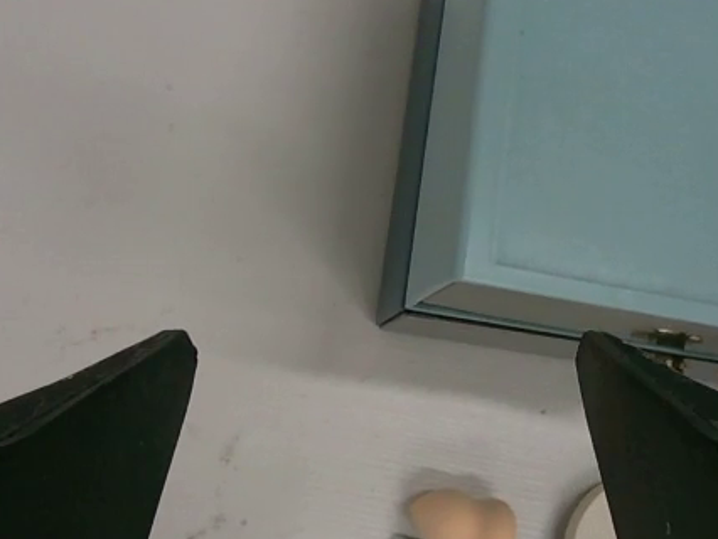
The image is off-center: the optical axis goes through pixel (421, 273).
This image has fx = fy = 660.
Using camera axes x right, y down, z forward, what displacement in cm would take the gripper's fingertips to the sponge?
[2.8, 11.7, 19.5]

